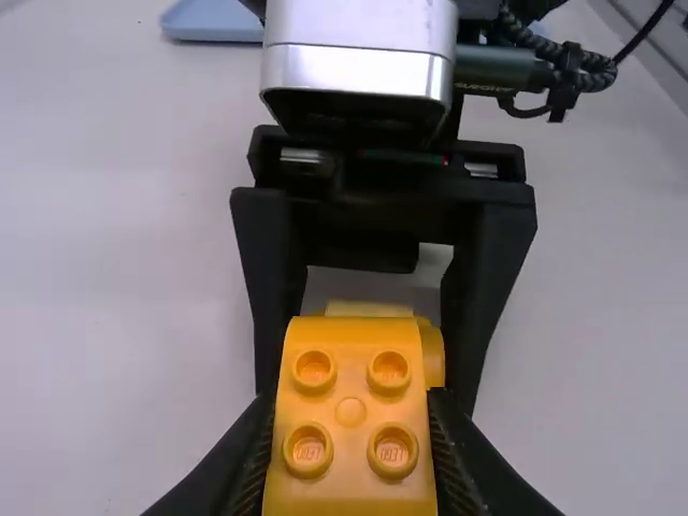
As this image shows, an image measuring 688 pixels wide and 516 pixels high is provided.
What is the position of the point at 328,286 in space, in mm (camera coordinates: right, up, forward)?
(-12, -12, 208)

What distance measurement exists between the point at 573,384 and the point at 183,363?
0.165 meters

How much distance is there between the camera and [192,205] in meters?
0.248

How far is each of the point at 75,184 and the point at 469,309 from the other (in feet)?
0.830

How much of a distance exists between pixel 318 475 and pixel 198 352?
0.119m

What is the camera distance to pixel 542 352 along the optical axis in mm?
185

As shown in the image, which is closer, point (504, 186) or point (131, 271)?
point (504, 186)

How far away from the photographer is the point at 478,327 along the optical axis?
138mm

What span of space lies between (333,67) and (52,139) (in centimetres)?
29.7

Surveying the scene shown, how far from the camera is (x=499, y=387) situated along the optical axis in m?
0.174

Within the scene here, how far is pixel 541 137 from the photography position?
305 mm

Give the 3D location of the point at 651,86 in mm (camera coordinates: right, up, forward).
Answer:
(261, 153, 362)

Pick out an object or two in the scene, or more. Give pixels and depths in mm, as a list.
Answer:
- curved yellow block (352, 403): 89 mm

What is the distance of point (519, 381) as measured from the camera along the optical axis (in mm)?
176

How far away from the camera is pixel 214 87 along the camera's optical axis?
35.0 centimetres

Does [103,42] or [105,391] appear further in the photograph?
[103,42]

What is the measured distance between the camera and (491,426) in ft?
0.534

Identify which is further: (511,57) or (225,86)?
(225,86)
